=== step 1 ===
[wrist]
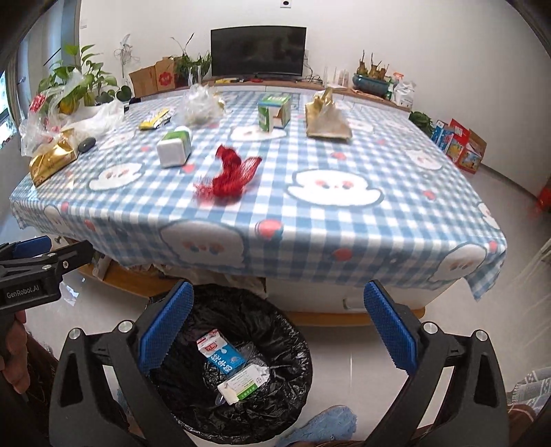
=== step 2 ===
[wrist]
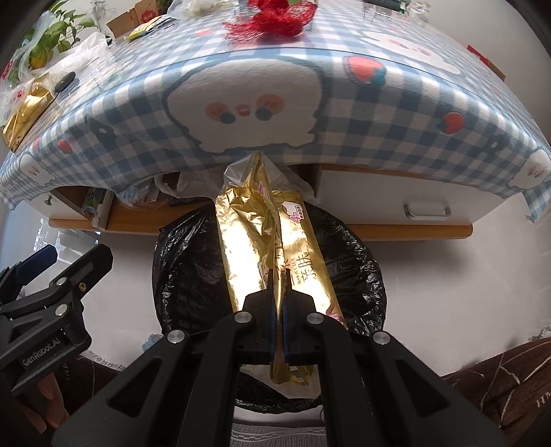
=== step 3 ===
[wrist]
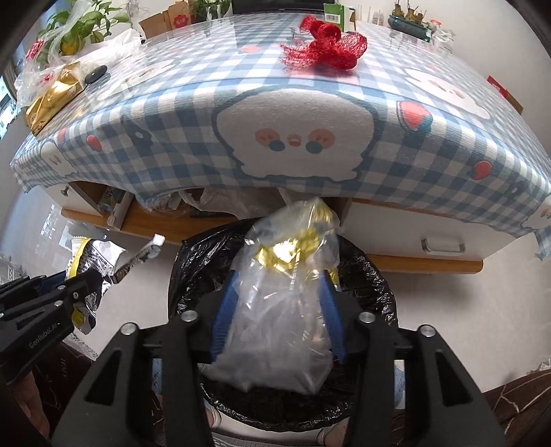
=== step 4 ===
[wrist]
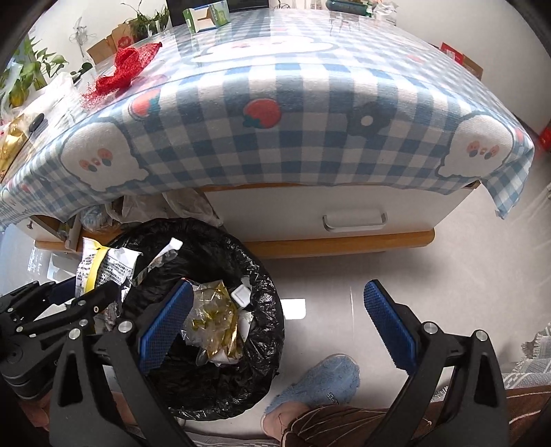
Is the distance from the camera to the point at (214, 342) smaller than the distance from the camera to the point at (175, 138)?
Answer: nope
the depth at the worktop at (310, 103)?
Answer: 4.2 inches
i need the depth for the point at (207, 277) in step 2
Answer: 12.9 inches
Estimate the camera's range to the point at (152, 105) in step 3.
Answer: 4.4 inches
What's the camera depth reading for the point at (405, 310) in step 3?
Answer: 18.1 inches
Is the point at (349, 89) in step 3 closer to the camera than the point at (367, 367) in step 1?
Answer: yep
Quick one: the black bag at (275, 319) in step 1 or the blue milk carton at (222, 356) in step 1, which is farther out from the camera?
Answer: the blue milk carton
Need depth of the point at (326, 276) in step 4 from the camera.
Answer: 19.9 inches
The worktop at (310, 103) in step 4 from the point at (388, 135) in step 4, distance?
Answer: 2.3 inches
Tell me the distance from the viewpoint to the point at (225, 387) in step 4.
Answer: 8.4 inches
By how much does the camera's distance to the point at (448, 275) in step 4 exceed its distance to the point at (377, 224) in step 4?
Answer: 7.0 inches
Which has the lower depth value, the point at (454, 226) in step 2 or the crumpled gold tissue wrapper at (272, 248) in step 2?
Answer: the crumpled gold tissue wrapper at (272, 248) in step 2
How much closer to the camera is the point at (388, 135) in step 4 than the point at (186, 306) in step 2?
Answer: 5.5 inches
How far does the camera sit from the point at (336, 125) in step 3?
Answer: 4.4 inches
